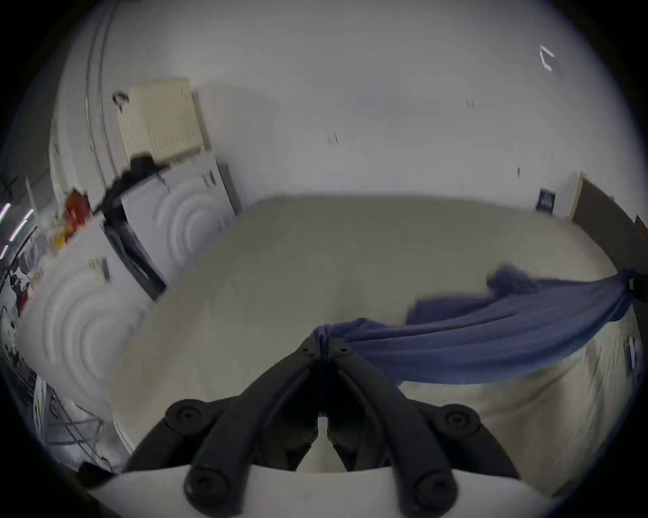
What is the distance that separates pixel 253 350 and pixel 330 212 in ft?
1.80

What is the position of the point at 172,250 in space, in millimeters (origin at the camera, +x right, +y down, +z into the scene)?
(-615, -39, 616)

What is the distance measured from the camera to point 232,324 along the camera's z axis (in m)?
0.36

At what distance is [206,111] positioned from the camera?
71.5 cm

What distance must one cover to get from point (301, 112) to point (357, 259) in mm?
724

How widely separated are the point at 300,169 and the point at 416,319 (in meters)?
0.86

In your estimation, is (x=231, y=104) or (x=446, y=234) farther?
(x=231, y=104)

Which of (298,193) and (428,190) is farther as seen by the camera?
(298,193)

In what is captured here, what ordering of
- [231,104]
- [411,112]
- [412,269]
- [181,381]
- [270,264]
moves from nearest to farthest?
[181,381]
[412,269]
[270,264]
[411,112]
[231,104]

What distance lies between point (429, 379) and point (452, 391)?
0.04m

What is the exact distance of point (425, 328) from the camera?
0.27 metres

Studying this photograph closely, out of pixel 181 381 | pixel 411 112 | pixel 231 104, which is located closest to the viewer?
pixel 181 381

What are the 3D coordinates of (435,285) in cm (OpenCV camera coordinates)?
(23.8, 5.6, 36.4)

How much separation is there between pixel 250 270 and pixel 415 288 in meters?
0.41

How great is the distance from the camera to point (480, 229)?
0.50 m

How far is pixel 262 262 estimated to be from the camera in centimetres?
51.6

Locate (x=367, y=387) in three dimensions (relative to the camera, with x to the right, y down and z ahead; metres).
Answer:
(0.017, 0.050, 0.062)

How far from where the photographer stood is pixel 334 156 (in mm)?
812

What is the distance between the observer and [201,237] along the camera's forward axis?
77.4cm

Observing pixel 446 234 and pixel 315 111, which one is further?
pixel 315 111

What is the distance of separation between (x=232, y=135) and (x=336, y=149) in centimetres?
57.5

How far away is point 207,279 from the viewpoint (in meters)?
0.49

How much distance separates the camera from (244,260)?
0.54 metres
